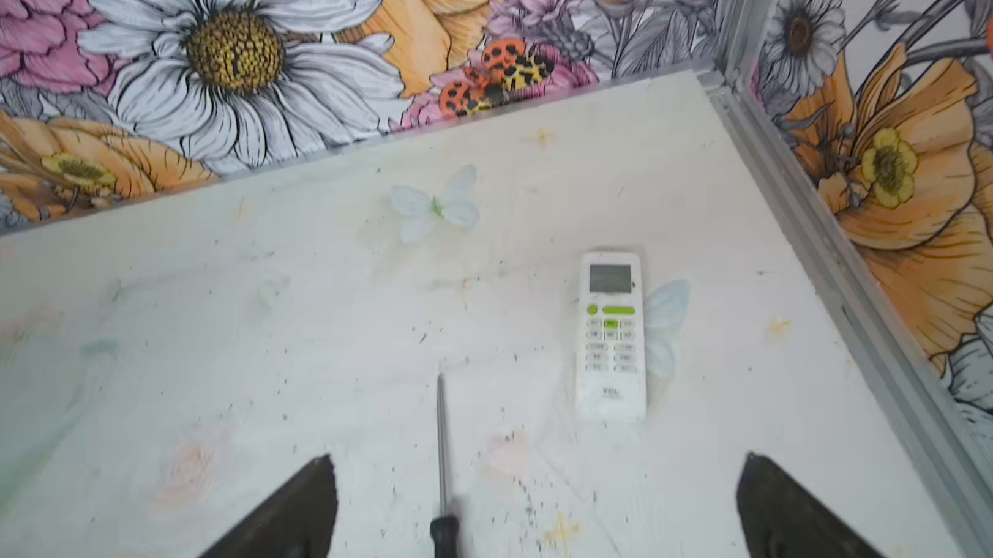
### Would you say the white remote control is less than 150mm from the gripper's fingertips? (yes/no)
no

